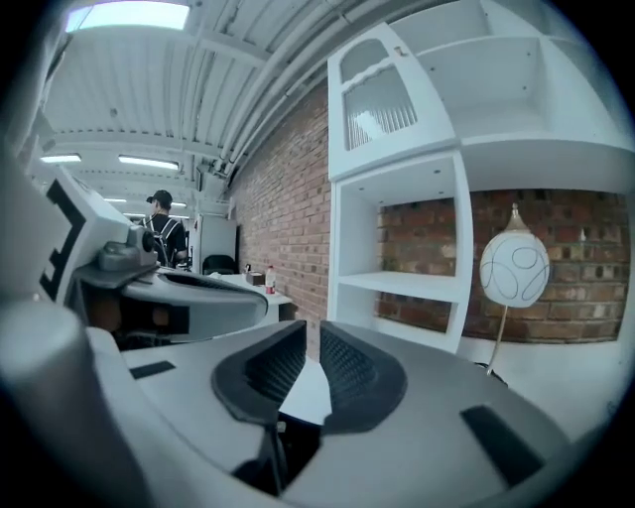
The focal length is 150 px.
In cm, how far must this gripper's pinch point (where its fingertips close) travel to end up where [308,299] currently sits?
84.8

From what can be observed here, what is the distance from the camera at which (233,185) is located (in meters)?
2.794

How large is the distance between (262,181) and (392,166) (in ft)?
5.333

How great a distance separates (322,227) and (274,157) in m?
1.096

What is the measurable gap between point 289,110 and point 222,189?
2.815m

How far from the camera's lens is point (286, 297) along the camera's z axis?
103.1 cm

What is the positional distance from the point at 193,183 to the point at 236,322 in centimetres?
455.6

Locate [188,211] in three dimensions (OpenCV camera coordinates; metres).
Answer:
(-3.532, -1.012, 3.305)

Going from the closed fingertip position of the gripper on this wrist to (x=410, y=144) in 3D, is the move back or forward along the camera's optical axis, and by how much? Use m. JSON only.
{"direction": "forward", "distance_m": 0.110}

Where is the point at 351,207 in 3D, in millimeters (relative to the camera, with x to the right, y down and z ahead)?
(97, -113, 398)

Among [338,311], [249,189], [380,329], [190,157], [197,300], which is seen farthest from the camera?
[190,157]

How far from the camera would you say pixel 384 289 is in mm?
275

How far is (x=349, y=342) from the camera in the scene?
7.9cm

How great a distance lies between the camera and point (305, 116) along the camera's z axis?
101.8 centimetres

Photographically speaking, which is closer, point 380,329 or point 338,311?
point 338,311

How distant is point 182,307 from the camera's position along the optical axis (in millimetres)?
65

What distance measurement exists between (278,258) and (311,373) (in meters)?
0.864

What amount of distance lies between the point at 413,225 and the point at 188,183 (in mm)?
4590

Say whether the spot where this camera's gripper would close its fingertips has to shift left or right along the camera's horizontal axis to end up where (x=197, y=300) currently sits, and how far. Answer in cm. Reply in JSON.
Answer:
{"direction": "left", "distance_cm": 6.5}

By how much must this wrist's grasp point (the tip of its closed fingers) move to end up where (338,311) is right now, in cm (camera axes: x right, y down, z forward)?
(6.4, 10.7, 25.8)

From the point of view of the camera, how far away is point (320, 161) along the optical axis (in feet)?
2.834

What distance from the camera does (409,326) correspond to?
41.4 cm

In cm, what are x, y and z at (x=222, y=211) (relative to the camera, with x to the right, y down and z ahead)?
(-187.0, -73.4, 265.7)

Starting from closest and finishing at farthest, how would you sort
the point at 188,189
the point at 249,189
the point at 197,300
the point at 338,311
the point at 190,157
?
the point at 197,300 → the point at 338,311 → the point at 249,189 → the point at 190,157 → the point at 188,189

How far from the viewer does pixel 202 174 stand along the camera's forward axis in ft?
8.207

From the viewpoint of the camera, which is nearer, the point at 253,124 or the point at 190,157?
the point at 253,124

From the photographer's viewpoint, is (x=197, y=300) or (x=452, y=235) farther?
(x=452, y=235)
